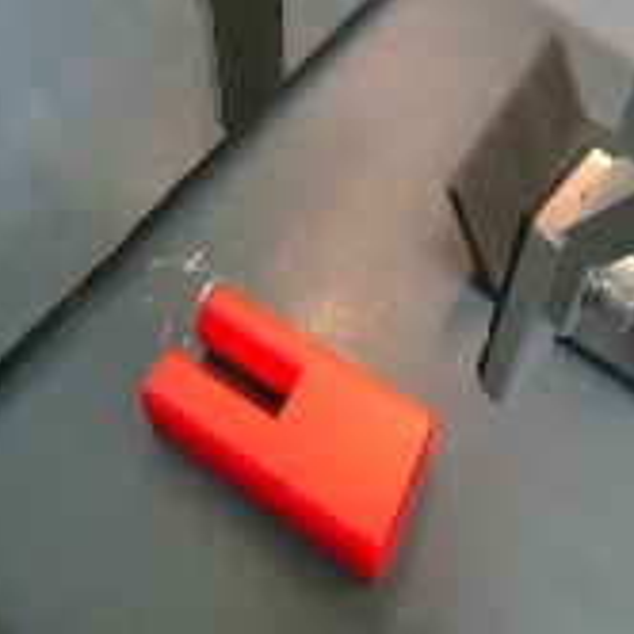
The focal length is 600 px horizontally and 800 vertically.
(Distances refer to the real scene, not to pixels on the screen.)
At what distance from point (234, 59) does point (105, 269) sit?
0.508 feet

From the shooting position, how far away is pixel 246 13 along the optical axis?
0.460 feet

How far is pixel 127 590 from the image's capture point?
0.680ft

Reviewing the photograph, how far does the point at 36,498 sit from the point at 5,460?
2.0cm

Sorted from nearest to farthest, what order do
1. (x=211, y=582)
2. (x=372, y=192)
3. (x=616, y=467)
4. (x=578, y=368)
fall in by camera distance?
(x=211, y=582) < (x=616, y=467) < (x=578, y=368) < (x=372, y=192)

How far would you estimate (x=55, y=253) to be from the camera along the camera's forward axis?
0.260m

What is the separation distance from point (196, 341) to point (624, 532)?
180 mm

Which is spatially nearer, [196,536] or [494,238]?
[196,536]

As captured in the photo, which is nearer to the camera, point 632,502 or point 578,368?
point 632,502

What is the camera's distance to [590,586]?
8.18 inches

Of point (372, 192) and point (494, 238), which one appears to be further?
point (372, 192)

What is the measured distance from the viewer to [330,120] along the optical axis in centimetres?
34.0

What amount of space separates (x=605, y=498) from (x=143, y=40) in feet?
0.844

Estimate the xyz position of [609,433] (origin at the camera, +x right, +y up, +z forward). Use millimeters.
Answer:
(119, -35, 239)

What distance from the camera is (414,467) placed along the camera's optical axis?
0.210m

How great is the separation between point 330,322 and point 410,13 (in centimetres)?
20.9

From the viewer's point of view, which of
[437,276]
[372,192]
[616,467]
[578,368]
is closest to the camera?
[616,467]

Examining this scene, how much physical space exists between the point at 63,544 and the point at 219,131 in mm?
170

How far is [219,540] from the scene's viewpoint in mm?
217

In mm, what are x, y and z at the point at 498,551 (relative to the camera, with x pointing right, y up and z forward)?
(66, -64, 214)

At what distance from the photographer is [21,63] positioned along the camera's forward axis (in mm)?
260

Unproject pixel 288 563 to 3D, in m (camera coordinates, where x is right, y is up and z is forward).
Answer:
(-0.010, -0.066, 0.213)

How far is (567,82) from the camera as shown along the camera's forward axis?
31.8 centimetres
